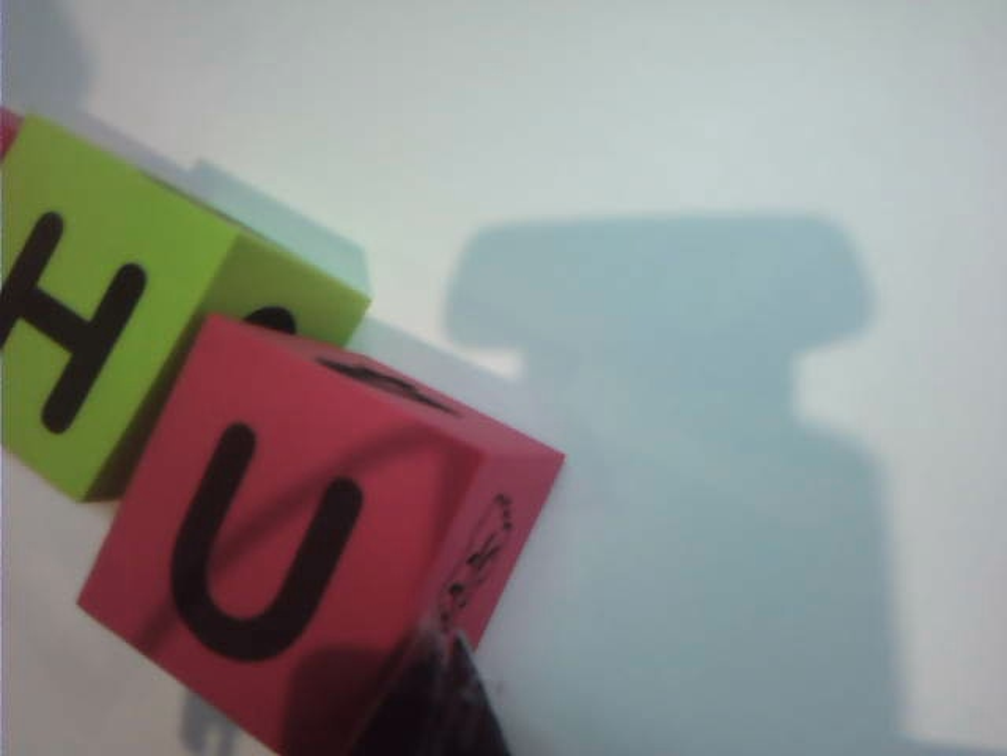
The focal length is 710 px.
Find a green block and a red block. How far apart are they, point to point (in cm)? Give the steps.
Green block: at (117, 263), depth ≈ 11.8 cm
Red block: at (317, 500), depth ≈ 10.1 cm
Gap across the image ≈ 5.2 cm
Depth gap = 11.8 − 10.1 = 1.7 cm
Total distance = √(gap across the image² + depth gap²) = √(5.2² + 1.7²) = 5.5 cm
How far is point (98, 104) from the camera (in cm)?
18.6
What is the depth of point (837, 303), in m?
0.136
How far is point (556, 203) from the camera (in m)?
0.152
